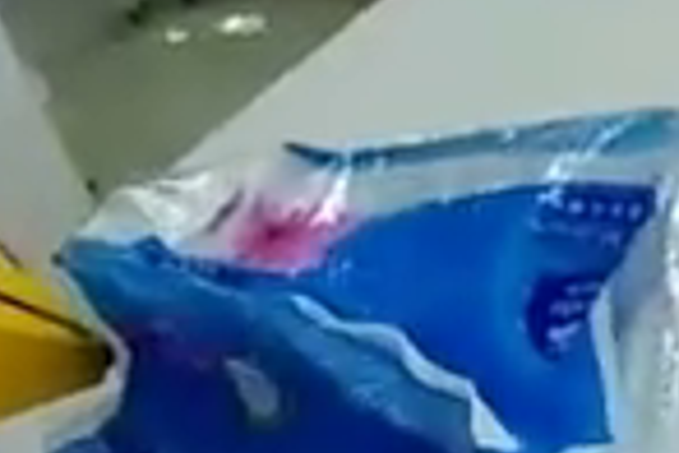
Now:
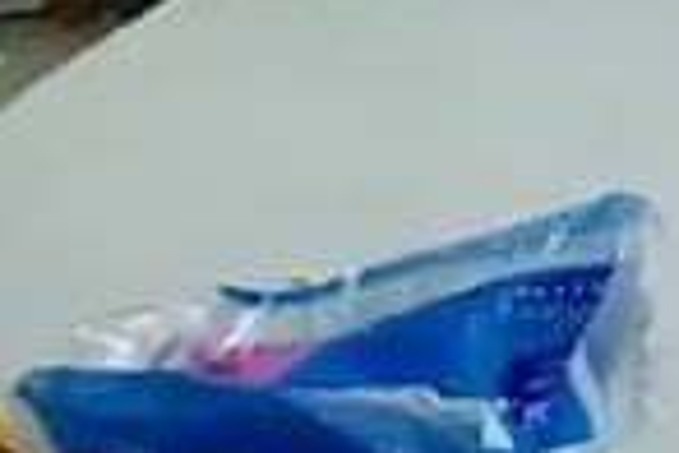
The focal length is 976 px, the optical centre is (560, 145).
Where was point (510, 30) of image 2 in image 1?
out of view
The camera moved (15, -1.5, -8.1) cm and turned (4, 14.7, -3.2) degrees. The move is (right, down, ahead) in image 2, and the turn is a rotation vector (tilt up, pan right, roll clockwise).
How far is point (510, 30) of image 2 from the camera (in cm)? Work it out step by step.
In image 1: out of view, so can't triangulate
Estimated depth ≈ 92.8 cm
